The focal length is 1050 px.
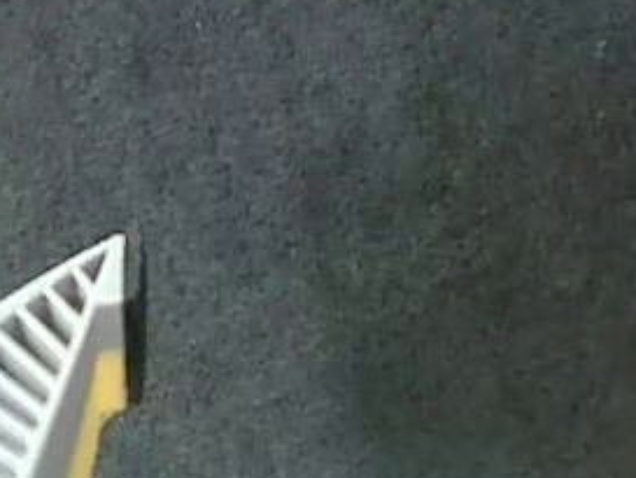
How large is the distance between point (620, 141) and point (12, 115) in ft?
0.325

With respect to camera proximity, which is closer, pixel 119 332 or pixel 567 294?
pixel 119 332

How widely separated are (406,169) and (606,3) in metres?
0.037

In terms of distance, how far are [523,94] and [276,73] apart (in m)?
0.038

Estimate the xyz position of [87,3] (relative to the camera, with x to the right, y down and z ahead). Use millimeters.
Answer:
(-40, -40, 176)

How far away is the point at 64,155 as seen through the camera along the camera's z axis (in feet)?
0.573

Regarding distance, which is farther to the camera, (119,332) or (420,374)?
(420,374)

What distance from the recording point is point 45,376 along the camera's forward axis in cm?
10.8

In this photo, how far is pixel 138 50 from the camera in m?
0.172

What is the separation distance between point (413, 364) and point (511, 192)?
28mm

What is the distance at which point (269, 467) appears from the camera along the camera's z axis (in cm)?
16.0

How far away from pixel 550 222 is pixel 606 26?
29mm

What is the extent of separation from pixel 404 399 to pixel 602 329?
2.9cm

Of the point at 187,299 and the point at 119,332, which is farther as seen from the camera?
the point at 187,299

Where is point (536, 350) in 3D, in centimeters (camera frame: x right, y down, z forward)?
(3.0, 1.5, 15.1)

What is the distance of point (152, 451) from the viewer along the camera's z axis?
0.544ft

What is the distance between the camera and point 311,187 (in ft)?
0.531

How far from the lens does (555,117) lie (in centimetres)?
15.2

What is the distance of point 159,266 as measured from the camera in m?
0.168

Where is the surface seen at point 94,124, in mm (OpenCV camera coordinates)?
(-37, -19, 173)

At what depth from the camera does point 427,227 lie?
156 mm
